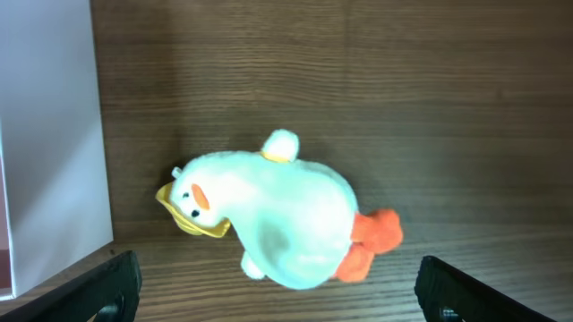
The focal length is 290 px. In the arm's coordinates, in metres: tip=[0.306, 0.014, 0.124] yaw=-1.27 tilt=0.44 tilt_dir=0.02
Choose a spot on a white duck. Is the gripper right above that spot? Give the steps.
White duck: at (285, 199)
Going straight down, the gripper lands at: (267, 220)
Error right in the image ≈ 0.009 m
Error up in the image ≈ 0.013 m
Image right, in the arm's axes = (cos(yaw), sin(yaw)) = (cos(-1.27), sin(-1.27)) = (0.296, -0.955)
Image up, in the arm's axes = (-sin(yaw), cos(yaw)) = (0.955, 0.296)
Move = error right × image right + error up × image up = 0.009 × (0.296, -0.955) + 0.013 × (0.955, 0.296) = (0.015, -0.005) m
Target = tip + move = (0.306, 0.014) + (0.015, -0.005) = (0.321, 0.009) m
Length of the move = √(0.015² + (-0.005)²) = 0.016 m
Lined up (within 0.02 m)? 0.016 < 0.02, so yes
